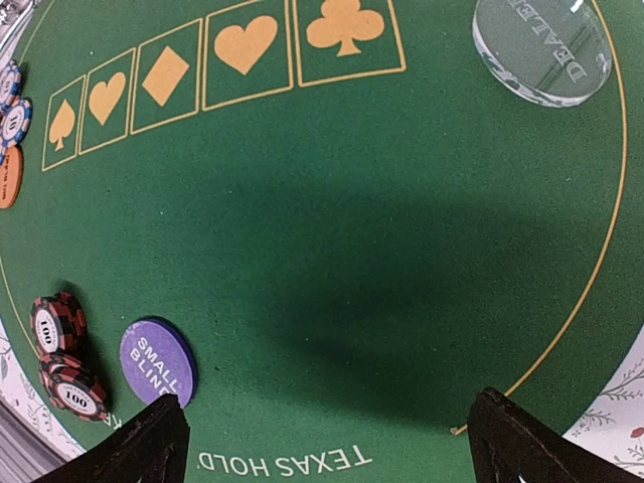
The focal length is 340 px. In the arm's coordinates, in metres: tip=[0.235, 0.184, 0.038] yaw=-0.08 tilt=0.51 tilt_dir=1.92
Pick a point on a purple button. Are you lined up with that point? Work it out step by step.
Purple button: pixel (157, 361)
Where the gripper would land: (345, 379)
Error right in the image ≈ -0.087 m
Error up in the image ≈ -0.001 m
Image right, in the arm's axes = (cos(yaw), sin(yaw)) = (cos(-0.08), sin(-0.08)) = (0.997, -0.080)
Image up, in the arm's axes = (-sin(yaw), cos(yaw)) = (0.080, 0.997)
Move = error right × image right + error up × image up = -0.087 × (0.997, -0.080) + (-0.001) × (0.080, 0.997) = (-0.087, 0.006) m
New position = tip + move = (0.235, 0.184) + (-0.087, 0.006) = (0.148, 0.190) m
Length of the move = √((-0.087)² + 0.006²) = 0.087 m
Lined up (within 0.02 m)? 0.087 ≥ 0.02, so no
